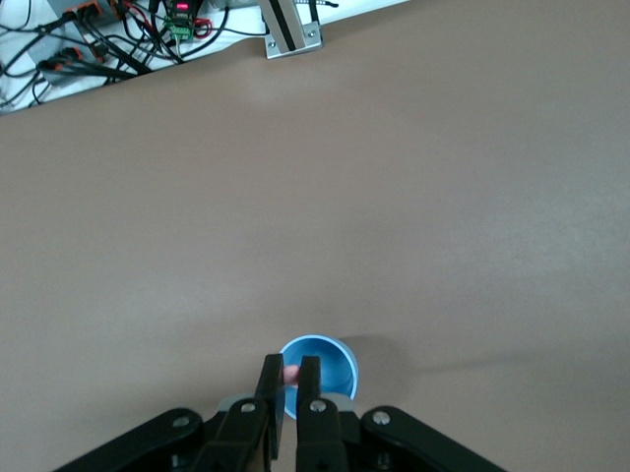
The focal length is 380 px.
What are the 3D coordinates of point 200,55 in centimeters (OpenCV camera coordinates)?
(-17.7, -27.6, 57.2)

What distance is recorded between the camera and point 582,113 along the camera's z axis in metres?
0.441

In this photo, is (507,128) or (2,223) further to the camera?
(2,223)

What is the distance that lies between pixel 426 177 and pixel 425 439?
15.75 inches

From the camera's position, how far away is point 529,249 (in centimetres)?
42.5

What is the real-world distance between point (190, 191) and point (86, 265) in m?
0.184

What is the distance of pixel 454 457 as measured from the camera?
0.092 metres

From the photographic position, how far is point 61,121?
23.57 inches

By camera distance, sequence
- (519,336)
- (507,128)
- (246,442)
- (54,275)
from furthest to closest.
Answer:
(54,275), (507,128), (519,336), (246,442)

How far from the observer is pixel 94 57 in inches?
23.12

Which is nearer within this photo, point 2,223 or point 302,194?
point 302,194

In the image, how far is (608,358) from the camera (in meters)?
0.389

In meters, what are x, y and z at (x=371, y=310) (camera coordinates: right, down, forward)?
(0.063, 0.085, 0.445)

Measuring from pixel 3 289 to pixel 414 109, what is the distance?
0.637m

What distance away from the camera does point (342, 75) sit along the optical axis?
1.687 feet

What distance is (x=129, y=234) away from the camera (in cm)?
53.1

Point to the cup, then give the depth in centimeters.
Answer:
(334, 363), 37.2 centimeters
